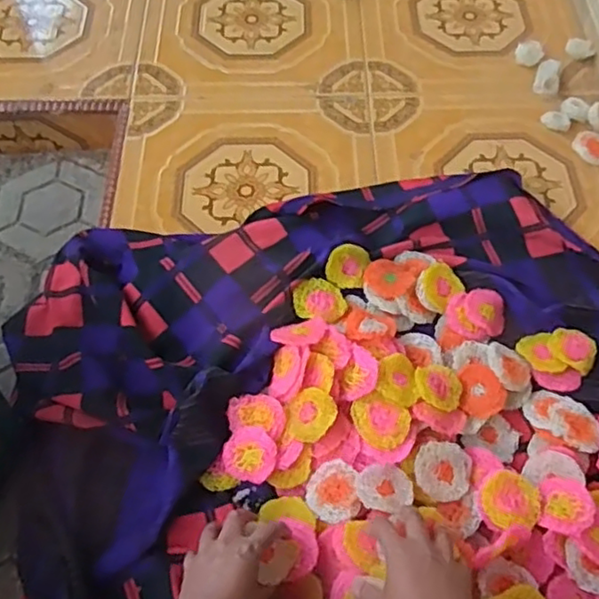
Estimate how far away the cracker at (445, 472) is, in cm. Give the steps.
Opposite edges: (442, 441), (442, 503)
Real size ≈ 6.9 cm
Apparent size = 503 - 441 = 62 px
Focal length ≈ 640 px
Distance from the camera = focal length × real size / apparent size = 640 × 6.9 / 62 = 71.2 cm
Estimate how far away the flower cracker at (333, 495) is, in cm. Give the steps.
Opposite edges: (333, 459), (333, 524)
Real size ≈ 7.2 cm
Apparent size = 524 - 459 = 65 px
Distance from the camera = focal length × real size / apparent size = 640 × 7.2 / 65 = 70.9 cm
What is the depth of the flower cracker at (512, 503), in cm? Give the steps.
Opposite edges: (476, 499), (540, 499)
Real size ≈ 7.0 cm
Apparent size = 540 - 476 = 64 px
Distance from the camera = focal length × real size / apparent size = 640 × 7.0 / 64 = 70.0 cm
